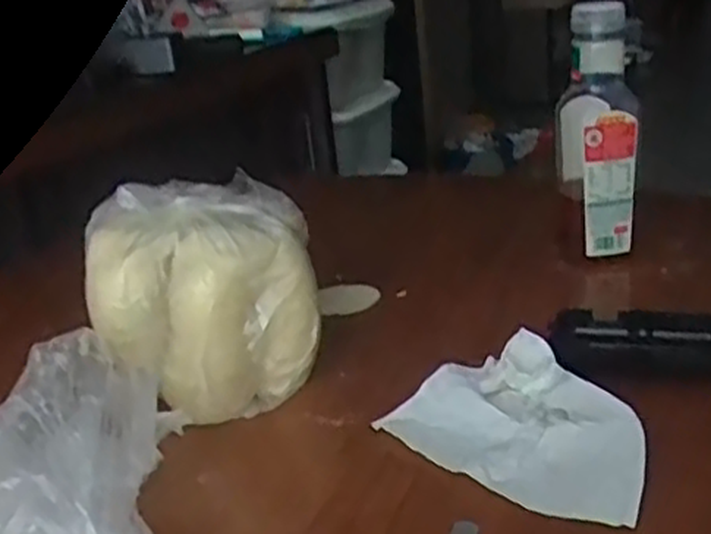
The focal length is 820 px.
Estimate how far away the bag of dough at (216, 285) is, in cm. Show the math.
Edges: (176, 181), (177, 432)
True size ≈ 15.9 cm
Apparent size = sqrt((177 - 176)^2 + (432 - 181)^2) = 251 px
Distance from the camera = focal length * true size / apparent size = 820 * 15.9 / 251 = 51.9 cm
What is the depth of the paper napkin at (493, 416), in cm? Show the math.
Edges: (396, 407), (636, 525)
True size ≈ 14.5 cm
Apparent size = sqrt((636 - 396)^2 + (525 - 407)^2) = 267 px
Distance from the camera = focal length * true size / apparent size = 820 * 14.5 / 267 = 44.5 cm
